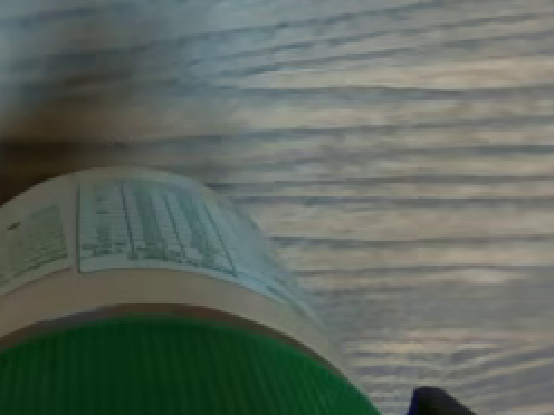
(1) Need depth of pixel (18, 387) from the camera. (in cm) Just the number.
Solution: 7.0
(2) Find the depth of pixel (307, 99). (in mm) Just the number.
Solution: 168
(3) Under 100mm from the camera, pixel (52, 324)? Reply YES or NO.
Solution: YES
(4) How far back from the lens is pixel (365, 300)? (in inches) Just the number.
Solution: 7.3
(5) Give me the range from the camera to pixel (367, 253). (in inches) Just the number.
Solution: 7.2
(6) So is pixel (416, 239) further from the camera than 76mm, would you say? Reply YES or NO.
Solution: YES
